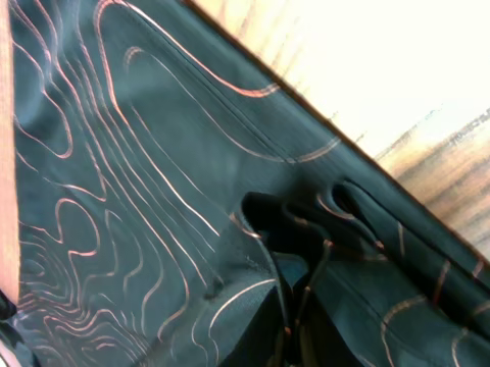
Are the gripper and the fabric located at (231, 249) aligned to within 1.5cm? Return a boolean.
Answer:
false
